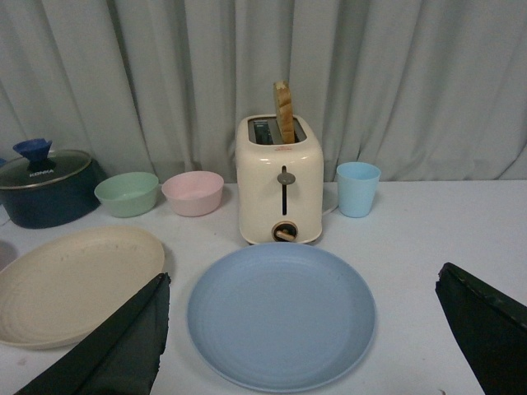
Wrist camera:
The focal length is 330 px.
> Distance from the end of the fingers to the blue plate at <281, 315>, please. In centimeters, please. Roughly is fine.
33 cm
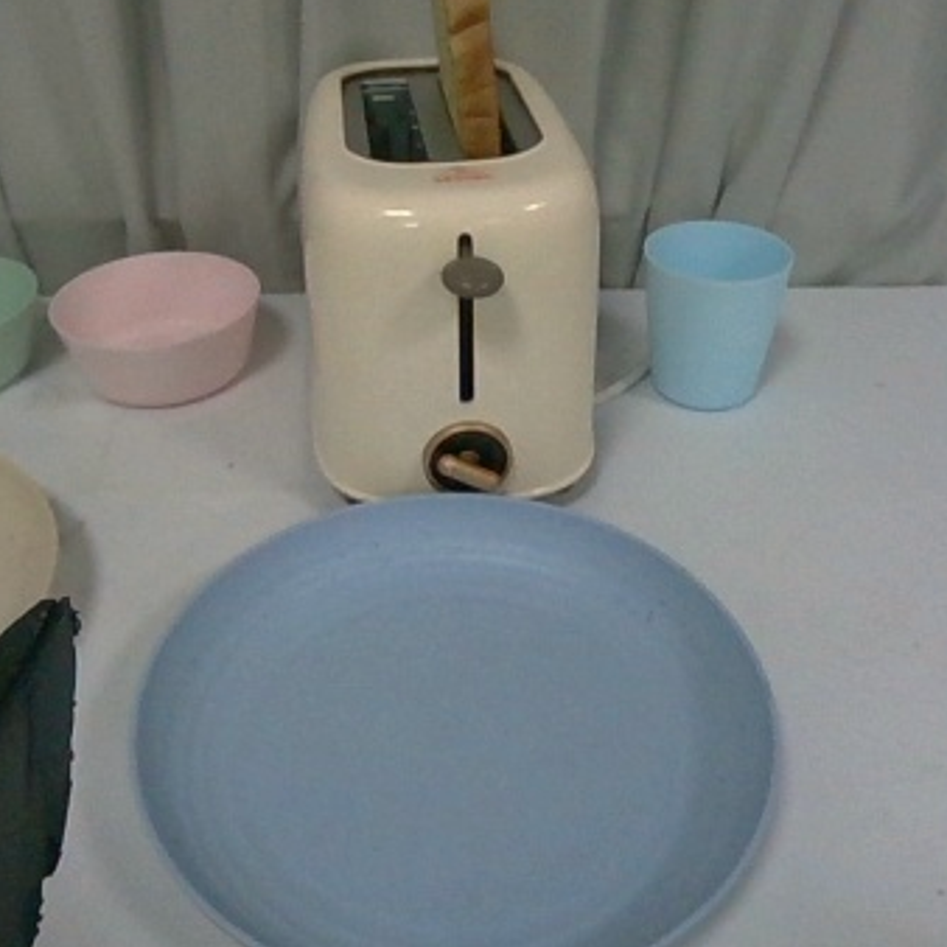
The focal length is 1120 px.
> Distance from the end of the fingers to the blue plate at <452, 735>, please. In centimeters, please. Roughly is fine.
33 cm
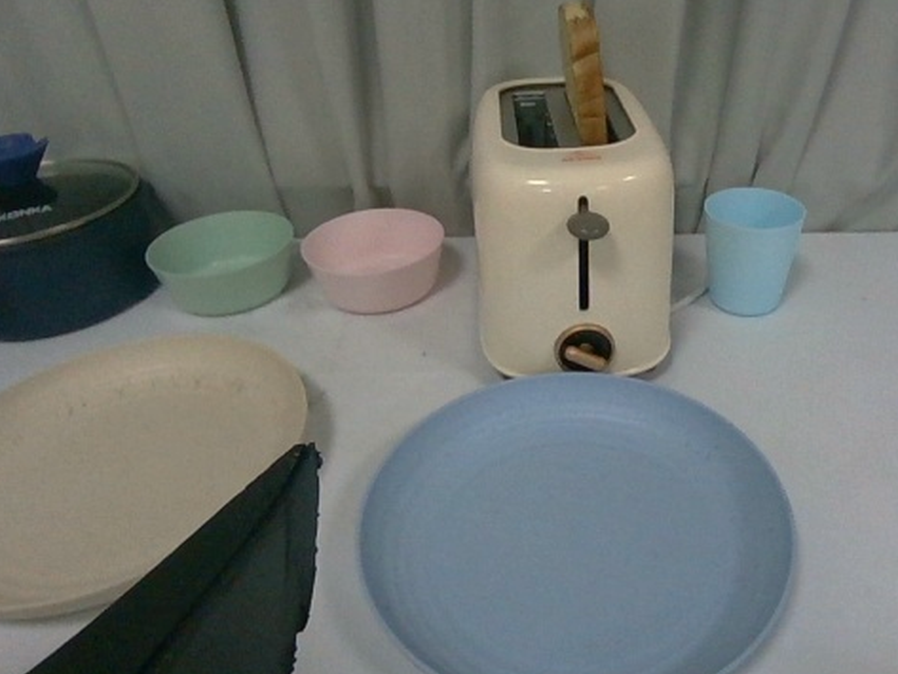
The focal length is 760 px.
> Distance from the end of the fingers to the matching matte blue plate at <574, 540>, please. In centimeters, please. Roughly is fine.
33 cm
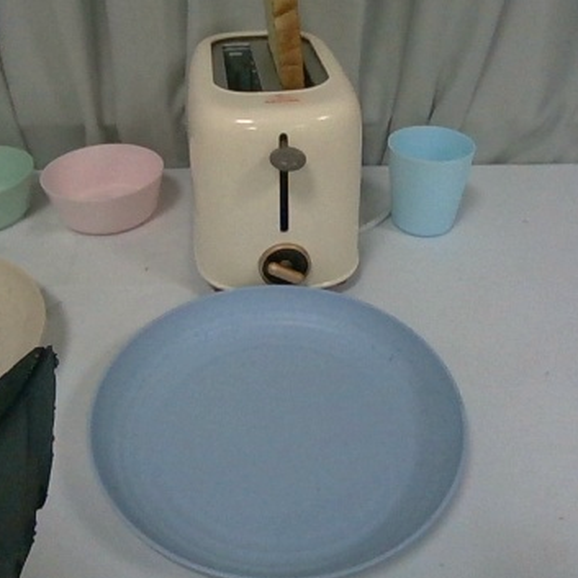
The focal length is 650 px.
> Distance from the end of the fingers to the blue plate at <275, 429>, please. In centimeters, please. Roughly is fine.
33 cm
